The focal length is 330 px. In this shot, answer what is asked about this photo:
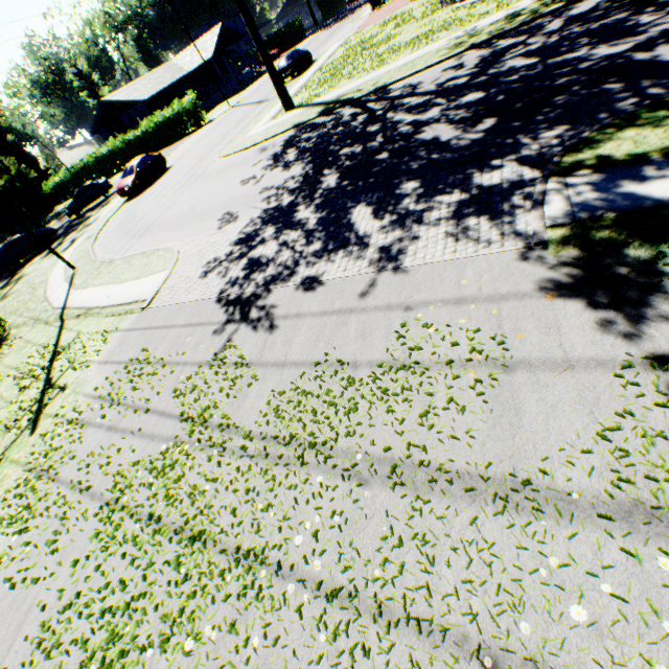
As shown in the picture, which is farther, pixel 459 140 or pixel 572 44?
pixel 572 44

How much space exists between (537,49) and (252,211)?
990 centimetres

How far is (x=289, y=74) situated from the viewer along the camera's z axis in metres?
28.3

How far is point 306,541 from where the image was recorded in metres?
3.68

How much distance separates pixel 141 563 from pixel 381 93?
17.1 meters

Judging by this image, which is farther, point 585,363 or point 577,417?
point 585,363

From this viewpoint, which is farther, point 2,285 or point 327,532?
point 2,285

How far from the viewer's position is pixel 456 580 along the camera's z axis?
2930 millimetres

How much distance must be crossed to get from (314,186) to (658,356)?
9.43 m

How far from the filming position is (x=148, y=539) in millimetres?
4566

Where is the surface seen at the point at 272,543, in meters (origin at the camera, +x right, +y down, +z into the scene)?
(-0.71, 2.39, 3.83)

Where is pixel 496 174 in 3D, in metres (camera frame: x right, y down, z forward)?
(3.19, -3.17, 6.61)

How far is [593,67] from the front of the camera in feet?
25.5

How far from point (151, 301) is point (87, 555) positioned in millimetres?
6951

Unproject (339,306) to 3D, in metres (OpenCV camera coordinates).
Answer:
(0.09, -0.50, 6.10)

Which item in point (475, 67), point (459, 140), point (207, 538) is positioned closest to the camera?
point (207, 538)

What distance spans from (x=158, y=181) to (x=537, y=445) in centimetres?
2901

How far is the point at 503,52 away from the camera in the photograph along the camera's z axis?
11.0 m

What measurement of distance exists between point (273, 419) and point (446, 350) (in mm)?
2675

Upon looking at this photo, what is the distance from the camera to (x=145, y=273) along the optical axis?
11781 millimetres

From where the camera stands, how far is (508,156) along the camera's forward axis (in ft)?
22.5

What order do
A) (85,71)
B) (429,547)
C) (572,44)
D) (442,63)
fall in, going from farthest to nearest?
(85,71) → (442,63) → (572,44) → (429,547)

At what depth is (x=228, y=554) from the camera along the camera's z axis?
13.0ft
